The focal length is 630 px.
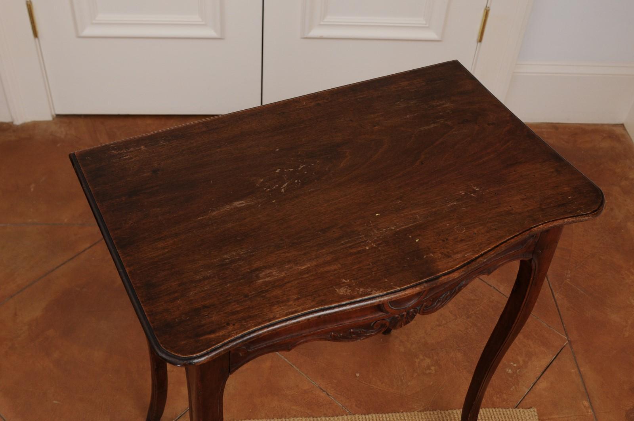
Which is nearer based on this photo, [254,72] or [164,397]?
[164,397]

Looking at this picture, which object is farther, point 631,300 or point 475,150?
point 631,300

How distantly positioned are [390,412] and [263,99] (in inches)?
53.5

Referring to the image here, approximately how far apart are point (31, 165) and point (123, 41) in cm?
56

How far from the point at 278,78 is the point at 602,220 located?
51.2 inches

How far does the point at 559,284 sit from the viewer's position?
6.62 feet

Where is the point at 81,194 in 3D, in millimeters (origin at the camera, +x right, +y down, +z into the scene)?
(-816, -55, 2186)

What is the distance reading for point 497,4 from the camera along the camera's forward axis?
2295 millimetres

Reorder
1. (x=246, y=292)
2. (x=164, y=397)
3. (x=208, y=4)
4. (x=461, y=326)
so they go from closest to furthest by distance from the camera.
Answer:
(x=246, y=292) < (x=164, y=397) < (x=461, y=326) < (x=208, y=4)

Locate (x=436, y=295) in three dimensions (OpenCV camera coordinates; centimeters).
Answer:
(21, 15, 110)

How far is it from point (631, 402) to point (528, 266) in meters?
0.77

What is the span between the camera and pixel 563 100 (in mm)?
2617

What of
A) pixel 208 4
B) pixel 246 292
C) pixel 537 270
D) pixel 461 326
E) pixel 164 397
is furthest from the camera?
pixel 208 4

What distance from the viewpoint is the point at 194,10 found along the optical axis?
2.28 metres

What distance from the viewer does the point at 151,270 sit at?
989 millimetres

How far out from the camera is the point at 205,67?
2410mm

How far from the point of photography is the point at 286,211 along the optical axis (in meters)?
1.11

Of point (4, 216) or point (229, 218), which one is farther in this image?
point (4, 216)

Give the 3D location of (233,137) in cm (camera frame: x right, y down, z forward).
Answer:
(-17, -15, 127)

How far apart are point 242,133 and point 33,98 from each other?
1.49 metres

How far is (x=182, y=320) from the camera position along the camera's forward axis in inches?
35.9

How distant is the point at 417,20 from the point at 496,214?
4.66 ft

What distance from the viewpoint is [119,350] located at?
5.72 feet
